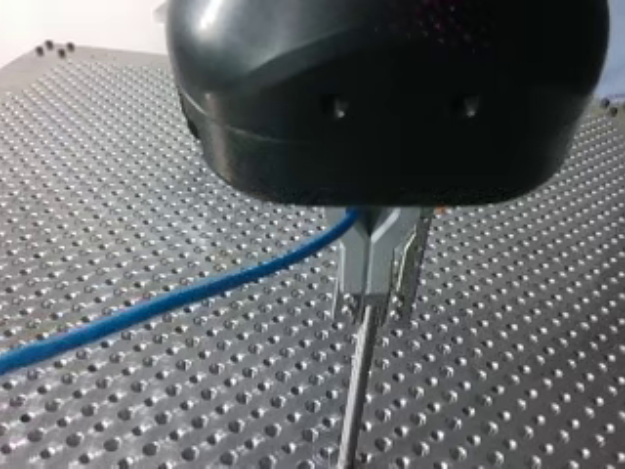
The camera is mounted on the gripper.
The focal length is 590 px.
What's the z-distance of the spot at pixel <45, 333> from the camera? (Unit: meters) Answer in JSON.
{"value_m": 0.369}
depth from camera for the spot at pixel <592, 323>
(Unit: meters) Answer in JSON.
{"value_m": 0.415}
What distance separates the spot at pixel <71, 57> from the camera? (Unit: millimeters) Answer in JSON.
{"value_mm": 804}
